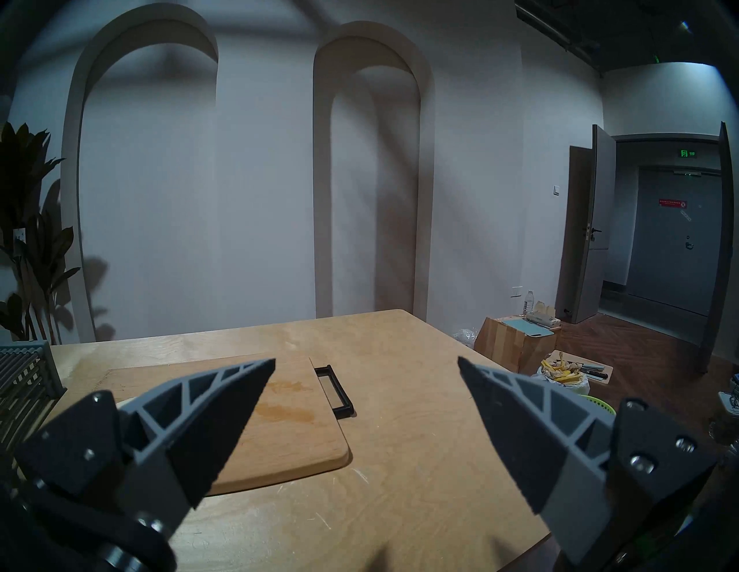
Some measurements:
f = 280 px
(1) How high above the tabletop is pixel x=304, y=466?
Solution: It's 1.6 cm up.
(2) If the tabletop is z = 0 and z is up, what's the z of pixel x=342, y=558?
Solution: Its height is 0.0 cm.
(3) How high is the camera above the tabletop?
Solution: The camera is at 24.7 cm.
